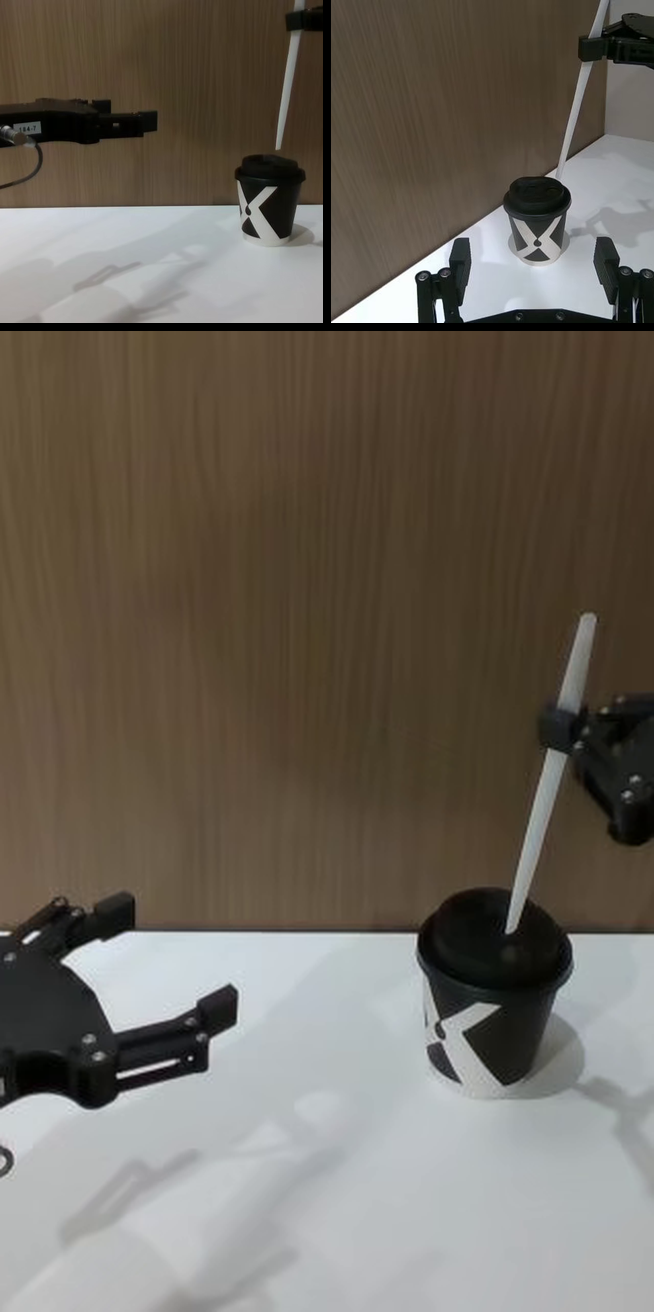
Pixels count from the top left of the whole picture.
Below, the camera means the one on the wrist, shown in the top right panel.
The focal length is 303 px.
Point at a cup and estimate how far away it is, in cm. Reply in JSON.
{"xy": [538, 222], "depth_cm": 37.3}
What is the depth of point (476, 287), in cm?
39.8
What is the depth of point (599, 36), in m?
0.27
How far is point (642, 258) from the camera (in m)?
0.42
